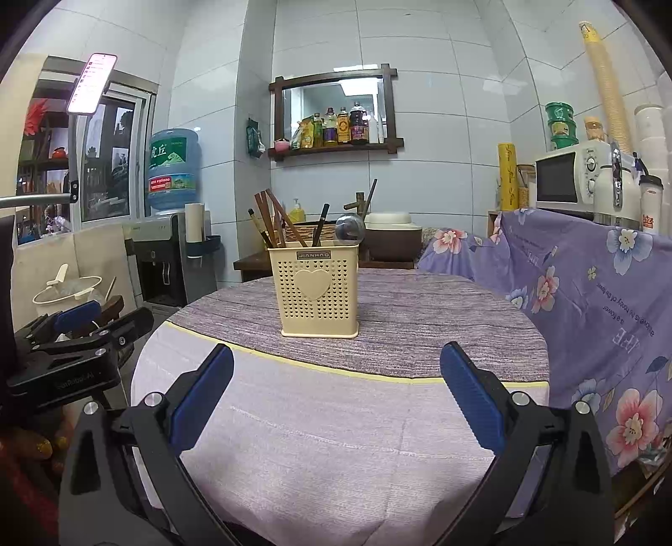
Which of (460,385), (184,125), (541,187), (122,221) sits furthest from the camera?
(184,125)

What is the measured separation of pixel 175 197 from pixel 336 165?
2.897 feet

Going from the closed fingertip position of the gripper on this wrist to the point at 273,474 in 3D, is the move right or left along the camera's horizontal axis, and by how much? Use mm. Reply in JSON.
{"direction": "left", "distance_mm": 57}

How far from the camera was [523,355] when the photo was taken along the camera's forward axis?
305 millimetres

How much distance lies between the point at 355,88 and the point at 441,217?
92.0 cm

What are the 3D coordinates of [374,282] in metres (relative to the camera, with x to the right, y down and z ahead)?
(0.106, 0.032, 0.721)

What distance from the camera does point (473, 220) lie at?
4.320ft

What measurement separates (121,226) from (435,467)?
1.41 m

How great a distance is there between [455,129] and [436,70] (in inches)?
16.23

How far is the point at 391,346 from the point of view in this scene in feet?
1.27

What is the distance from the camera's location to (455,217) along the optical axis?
1.34 metres

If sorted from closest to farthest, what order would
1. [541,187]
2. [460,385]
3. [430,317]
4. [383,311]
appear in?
1. [460,385]
2. [430,317]
3. [383,311]
4. [541,187]

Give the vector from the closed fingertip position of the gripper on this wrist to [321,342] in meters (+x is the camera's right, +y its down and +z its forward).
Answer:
(-0.026, 0.080, 0.285)

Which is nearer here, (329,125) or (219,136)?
(219,136)

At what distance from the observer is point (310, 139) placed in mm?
1294

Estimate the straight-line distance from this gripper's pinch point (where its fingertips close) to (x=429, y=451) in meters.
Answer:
0.17

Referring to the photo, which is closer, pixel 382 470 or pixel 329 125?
pixel 382 470

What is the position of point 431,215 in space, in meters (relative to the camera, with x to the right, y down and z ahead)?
(0.531, -0.310, 1.362)

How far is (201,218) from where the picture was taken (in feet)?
3.21

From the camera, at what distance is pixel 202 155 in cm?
110.1

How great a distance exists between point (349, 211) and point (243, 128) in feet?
2.42

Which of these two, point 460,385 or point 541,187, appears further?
point 541,187

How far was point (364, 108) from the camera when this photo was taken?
4.196 ft

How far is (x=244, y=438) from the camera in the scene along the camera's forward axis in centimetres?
21.2

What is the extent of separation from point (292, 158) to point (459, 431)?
153.1 centimetres

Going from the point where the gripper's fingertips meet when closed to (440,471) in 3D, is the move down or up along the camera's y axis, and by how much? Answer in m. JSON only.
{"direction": "down", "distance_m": 0.136}

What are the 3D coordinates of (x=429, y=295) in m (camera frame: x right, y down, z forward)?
(0.222, 0.058, 0.589)
